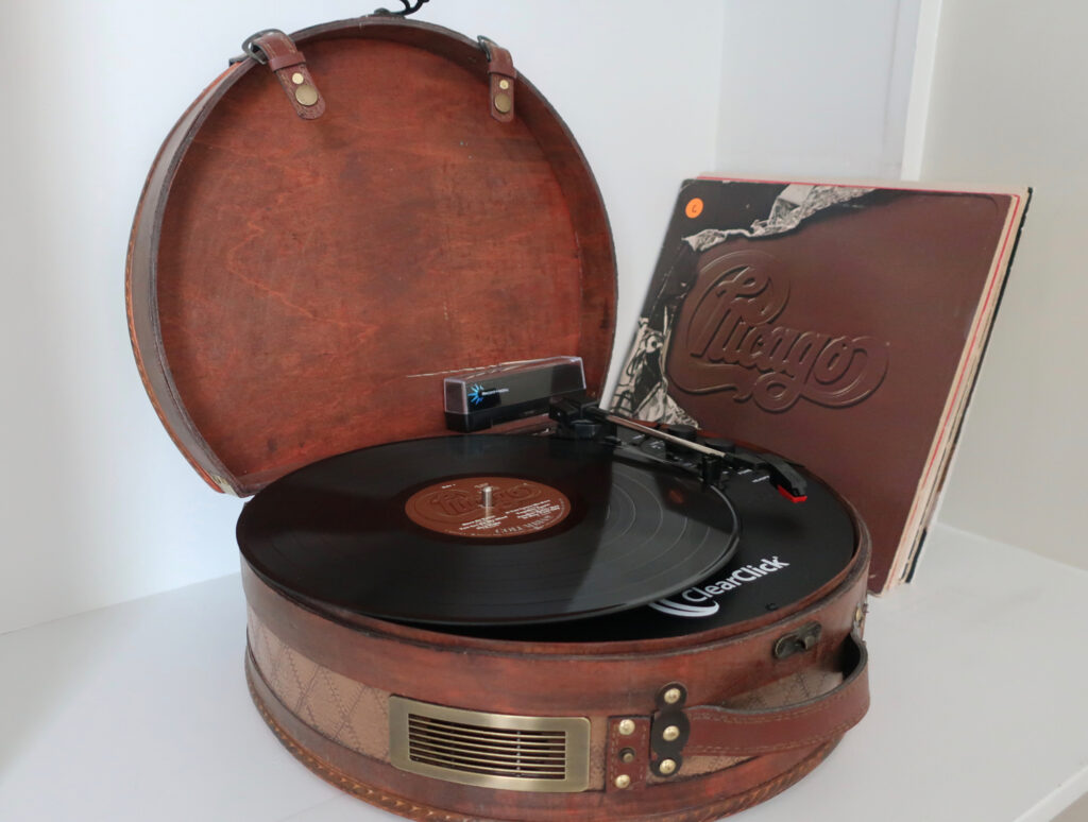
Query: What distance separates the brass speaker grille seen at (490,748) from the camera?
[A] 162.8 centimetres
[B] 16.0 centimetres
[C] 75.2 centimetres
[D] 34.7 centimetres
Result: [C] 75.2 centimetres
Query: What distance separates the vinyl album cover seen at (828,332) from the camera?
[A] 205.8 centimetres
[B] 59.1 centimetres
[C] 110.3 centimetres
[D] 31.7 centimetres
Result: [C] 110.3 centimetres
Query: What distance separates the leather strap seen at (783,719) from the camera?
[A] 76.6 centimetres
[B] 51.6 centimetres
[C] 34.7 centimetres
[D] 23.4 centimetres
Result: [A] 76.6 centimetres
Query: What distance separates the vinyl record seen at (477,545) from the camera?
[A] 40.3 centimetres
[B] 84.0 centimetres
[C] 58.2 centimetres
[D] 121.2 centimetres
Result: [B] 84.0 centimetres
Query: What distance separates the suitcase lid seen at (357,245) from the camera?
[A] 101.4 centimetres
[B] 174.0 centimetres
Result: [A] 101.4 centimetres
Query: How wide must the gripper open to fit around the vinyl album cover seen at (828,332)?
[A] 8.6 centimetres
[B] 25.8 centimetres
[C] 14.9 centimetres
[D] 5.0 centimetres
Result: [B] 25.8 centimetres
